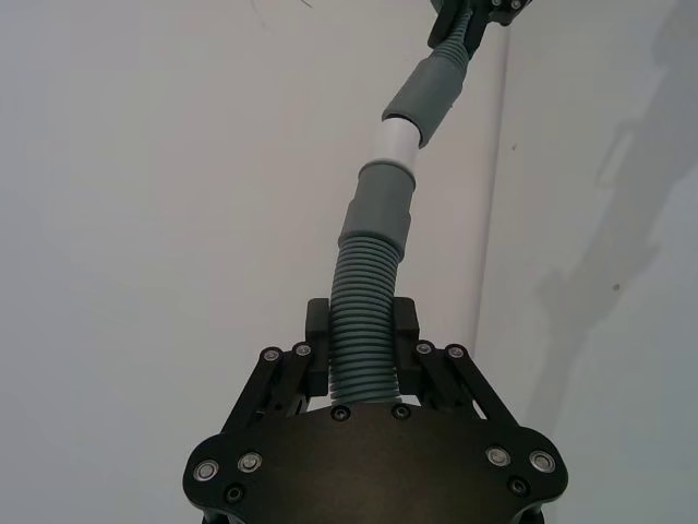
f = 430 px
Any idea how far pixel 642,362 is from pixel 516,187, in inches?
10.5 in
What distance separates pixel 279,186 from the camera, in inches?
18.6 in
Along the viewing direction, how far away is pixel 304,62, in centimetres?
51.0 cm
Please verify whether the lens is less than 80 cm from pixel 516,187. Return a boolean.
true
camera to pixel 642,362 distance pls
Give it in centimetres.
27.4 cm
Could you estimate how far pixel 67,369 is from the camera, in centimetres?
36.3 cm
